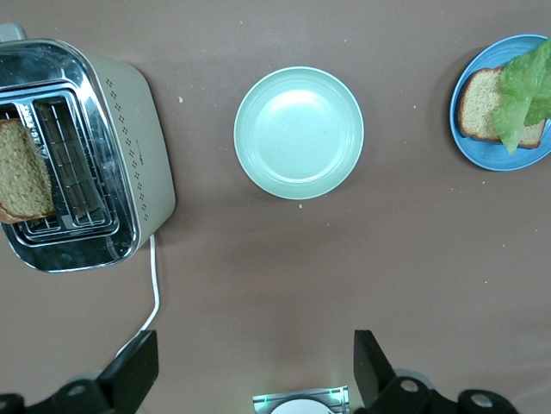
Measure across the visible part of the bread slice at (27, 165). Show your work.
True size ~ 9.3 cm
Edges: (27, 134), (27, 219)
Apparent size = 219 - 134 = 85 px
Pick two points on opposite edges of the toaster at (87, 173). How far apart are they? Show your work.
True size ~ 23.5 cm
Edges: (85, 53), (90, 267)
Apparent size = sqrt((90 - 85)**2 + (267 - 53)**2) = 214 px
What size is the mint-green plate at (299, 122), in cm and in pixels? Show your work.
True size ~ 19.9 cm
Edges: (299, 66), (299, 198)
Apparent size = 198 - 66 = 132 px
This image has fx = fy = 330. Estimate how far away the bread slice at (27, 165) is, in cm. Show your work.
Depth = focal length * true size / apparent size = 330 * 9.3 / 85 = 36.1 cm
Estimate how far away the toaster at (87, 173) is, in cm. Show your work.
Depth = focal length * true size / apparent size = 330 * 23.5 / 214 = 36.2 cm
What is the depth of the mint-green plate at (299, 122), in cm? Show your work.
Depth = focal length * true size / apparent size = 330 * 19.9 / 132 = 49.7 cm
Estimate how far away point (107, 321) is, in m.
0.619
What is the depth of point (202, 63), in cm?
49.9
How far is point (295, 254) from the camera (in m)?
0.590
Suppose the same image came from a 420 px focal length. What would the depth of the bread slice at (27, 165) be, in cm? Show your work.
Depth = focal length * true size / apparent size = 420 * 9.3 / 85 = 46.0 cm
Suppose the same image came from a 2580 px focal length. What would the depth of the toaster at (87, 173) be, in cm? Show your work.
Depth = focal length * true size / apparent size = 2580 * 23.5 / 214 = 283.3 cm
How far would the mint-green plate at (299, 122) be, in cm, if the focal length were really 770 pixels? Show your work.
Depth = focal length * true size / apparent size = 770 * 19.9 / 132 = 116.1 cm
